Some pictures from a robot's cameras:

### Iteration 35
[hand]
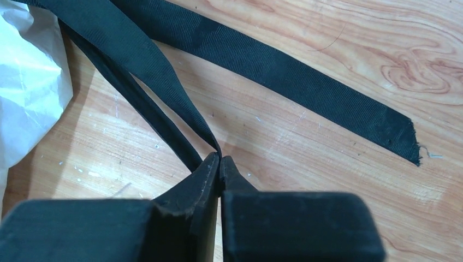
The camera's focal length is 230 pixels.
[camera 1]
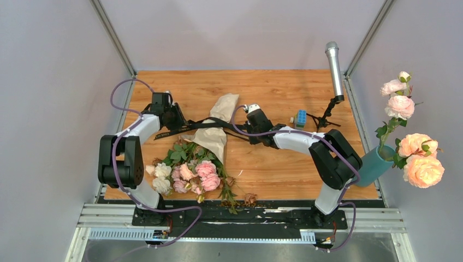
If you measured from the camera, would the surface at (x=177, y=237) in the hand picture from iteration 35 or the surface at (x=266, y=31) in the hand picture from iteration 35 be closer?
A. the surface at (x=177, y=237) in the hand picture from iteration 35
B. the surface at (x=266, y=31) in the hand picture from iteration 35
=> A. the surface at (x=177, y=237) in the hand picture from iteration 35

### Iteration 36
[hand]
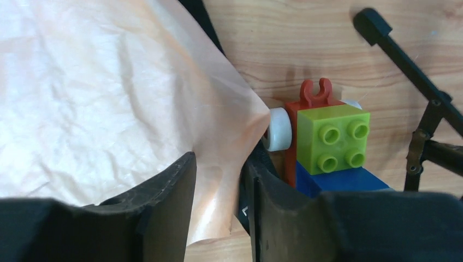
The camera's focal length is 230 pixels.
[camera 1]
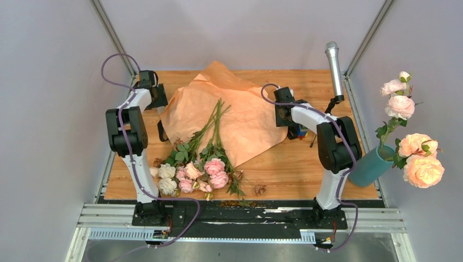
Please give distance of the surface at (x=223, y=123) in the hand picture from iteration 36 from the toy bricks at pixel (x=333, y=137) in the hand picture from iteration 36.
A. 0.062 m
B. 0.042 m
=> A. 0.062 m
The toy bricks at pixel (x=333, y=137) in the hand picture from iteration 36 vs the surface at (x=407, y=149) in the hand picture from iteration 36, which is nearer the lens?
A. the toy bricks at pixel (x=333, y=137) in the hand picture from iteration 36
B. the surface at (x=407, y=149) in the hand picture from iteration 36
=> A. the toy bricks at pixel (x=333, y=137) in the hand picture from iteration 36
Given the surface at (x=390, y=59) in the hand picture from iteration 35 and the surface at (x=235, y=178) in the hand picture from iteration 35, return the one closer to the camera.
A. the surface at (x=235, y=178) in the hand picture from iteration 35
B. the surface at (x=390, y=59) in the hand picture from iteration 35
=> A. the surface at (x=235, y=178) in the hand picture from iteration 35
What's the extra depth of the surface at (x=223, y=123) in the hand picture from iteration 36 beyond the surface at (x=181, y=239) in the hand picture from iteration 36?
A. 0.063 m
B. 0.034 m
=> B. 0.034 m
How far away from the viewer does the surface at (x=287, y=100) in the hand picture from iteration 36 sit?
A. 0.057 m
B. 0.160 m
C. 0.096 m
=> B. 0.160 m
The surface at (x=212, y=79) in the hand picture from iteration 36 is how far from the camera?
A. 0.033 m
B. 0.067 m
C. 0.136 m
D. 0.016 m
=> C. 0.136 m
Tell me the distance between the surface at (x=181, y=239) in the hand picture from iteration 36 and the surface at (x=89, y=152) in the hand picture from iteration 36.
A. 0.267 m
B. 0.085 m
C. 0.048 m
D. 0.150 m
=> B. 0.085 m
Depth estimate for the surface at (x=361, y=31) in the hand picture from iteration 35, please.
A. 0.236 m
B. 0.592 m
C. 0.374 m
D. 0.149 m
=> D. 0.149 m
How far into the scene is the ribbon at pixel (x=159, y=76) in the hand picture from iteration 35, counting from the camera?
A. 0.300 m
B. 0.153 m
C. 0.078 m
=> B. 0.153 m
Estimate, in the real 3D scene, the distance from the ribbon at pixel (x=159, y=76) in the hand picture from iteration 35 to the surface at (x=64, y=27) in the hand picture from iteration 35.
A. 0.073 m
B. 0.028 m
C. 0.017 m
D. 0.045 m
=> A. 0.073 m
